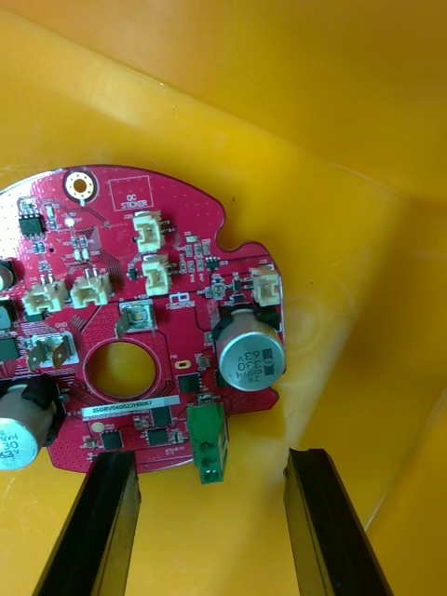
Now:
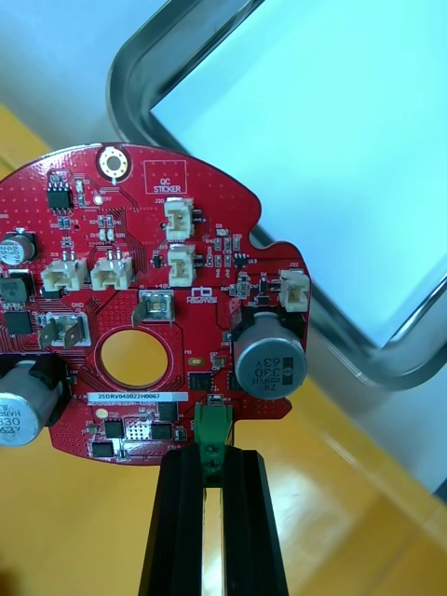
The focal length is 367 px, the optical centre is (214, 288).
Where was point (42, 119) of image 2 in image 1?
out of view
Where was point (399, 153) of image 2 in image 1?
out of view
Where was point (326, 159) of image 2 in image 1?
out of view
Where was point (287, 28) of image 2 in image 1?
out of view
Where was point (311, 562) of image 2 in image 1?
[292, 389]
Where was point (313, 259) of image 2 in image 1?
out of view
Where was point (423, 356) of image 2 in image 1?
out of view
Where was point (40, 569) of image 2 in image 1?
out of view
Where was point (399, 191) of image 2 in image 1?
out of view
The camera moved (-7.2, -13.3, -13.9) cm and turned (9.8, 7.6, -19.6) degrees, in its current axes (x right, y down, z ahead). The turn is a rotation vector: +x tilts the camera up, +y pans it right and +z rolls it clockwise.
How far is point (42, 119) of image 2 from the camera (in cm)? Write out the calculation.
Same point in image 1: out of view, so can't triangulate
Depth by eye: about 21.1 cm
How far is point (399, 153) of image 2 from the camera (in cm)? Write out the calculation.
Same point in image 1: out of view, so can't triangulate
Depth by eye: about 24.1 cm
